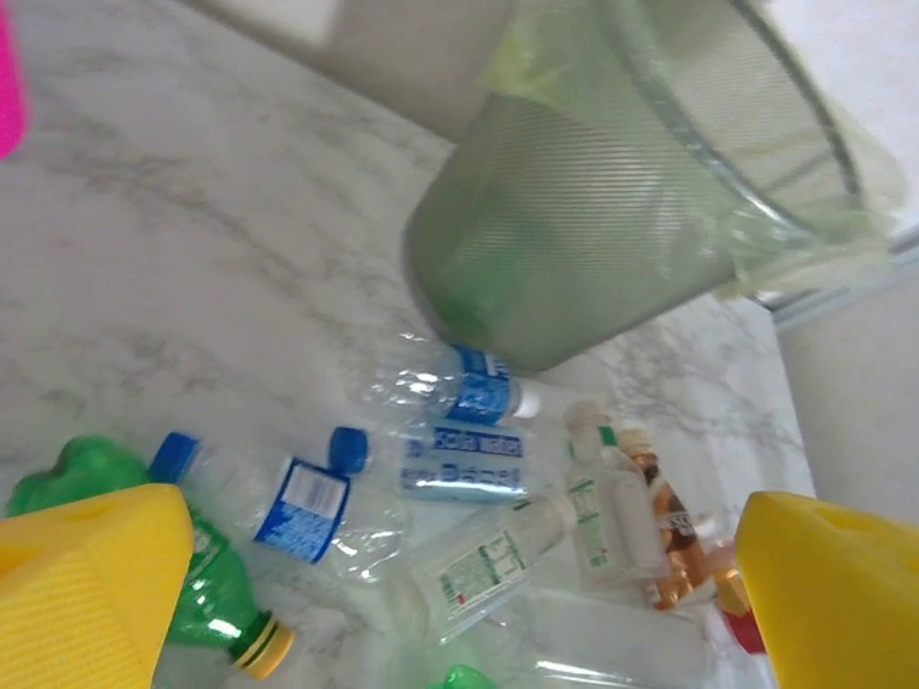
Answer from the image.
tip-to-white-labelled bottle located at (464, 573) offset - Right by 0.0cm; down by 23.7cm; forward by 17.4cm.
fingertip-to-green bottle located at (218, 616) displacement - Left by 12.8cm; down by 19.6cm; forward by 11.2cm.
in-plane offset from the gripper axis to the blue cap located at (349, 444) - Left by 7.8cm; down by 17.4cm.
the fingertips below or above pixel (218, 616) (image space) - Above.
